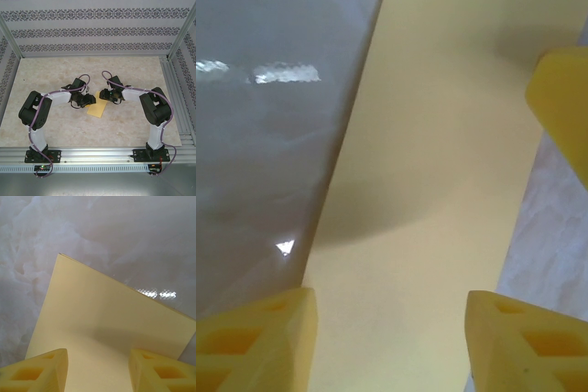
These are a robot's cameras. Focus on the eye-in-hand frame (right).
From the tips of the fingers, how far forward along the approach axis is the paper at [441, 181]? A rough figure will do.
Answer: Approx. 0.04 m.
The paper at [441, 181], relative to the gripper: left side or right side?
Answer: It's right for the paper at [441, 181].
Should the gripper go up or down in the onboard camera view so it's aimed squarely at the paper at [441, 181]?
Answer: Up, in its own frame.
